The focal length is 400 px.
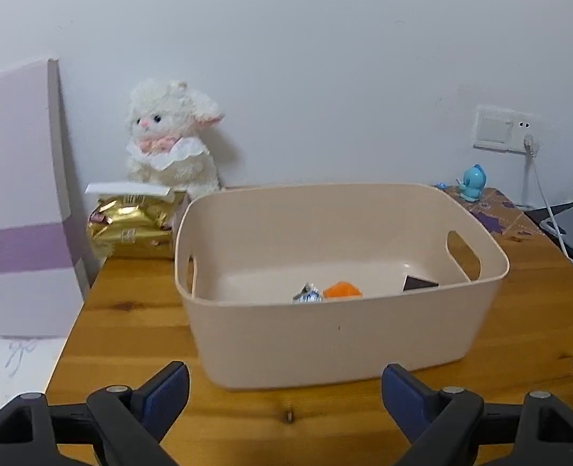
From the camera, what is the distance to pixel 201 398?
0.341 metres

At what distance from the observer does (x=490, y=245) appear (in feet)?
1.178

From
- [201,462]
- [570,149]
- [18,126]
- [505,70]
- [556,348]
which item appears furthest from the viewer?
[570,149]

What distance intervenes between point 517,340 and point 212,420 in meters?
0.347

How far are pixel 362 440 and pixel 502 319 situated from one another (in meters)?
0.247

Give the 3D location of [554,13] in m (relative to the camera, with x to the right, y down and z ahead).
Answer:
(0.550, -0.476, 0.596)

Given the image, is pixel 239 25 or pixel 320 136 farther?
pixel 320 136

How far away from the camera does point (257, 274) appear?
49.4cm

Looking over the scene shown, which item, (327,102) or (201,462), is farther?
(327,102)

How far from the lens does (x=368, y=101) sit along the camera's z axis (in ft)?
2.265

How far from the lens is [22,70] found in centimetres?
54.9

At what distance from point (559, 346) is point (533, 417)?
0.419 meters

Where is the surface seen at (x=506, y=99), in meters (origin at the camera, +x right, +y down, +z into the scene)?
(0.446, -0.284, 0.695)

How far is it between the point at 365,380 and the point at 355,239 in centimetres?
19.2

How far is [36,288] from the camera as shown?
0.676 meters

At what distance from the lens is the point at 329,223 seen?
1.578ft

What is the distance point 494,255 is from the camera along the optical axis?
0.350 m

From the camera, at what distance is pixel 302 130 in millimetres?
711

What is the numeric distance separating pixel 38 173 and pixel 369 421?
2.123 ft

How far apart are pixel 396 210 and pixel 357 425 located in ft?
0.881

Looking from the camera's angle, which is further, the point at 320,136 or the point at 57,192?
the point at 320,136

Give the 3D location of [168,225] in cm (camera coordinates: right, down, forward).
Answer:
(-15.9, -1.2, 52.4)

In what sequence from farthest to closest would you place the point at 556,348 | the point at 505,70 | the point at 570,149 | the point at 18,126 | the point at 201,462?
the point at 570,149, the point at 505,70, the point at 18,126, the point at 556,348, the point at 201,462
